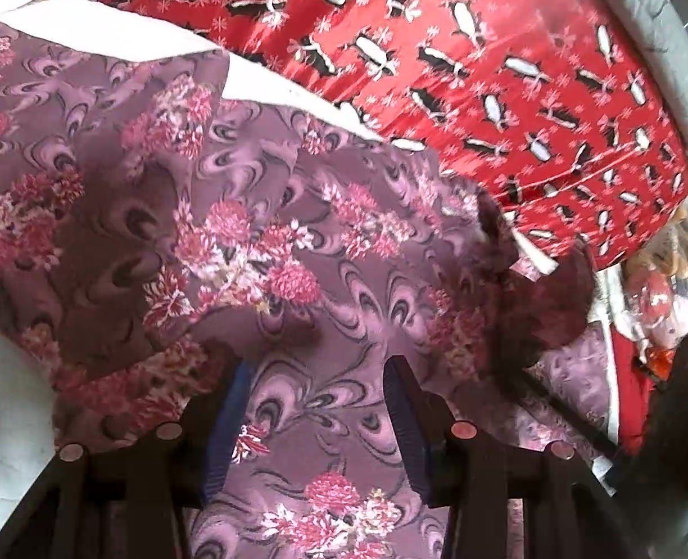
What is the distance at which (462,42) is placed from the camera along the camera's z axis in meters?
0.27

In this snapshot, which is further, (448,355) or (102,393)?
(448,355)

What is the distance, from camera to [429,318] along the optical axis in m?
0.20

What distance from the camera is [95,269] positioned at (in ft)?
0.36

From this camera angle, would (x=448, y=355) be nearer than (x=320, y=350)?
No

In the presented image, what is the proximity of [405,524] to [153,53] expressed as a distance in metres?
0.36

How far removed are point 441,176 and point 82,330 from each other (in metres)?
0.28

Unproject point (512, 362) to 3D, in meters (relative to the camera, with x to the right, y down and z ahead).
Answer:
(0.123, 0.060, 0.226)

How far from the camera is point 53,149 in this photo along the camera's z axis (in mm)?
118

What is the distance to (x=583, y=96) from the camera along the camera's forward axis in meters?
0.28

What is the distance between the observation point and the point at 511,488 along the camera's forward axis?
0.07 m

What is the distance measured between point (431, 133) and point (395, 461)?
0.34m

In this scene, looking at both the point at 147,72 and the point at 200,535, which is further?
the point at 147,72

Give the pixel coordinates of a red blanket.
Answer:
[445, 19]

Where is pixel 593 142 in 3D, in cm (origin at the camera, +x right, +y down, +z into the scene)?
(32.0, -17.0, 33.0)

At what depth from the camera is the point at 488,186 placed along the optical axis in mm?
424

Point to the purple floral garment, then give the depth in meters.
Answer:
[232,243], 0.148 meters

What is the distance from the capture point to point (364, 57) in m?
0.29

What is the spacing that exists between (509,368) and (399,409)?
0.17 metres
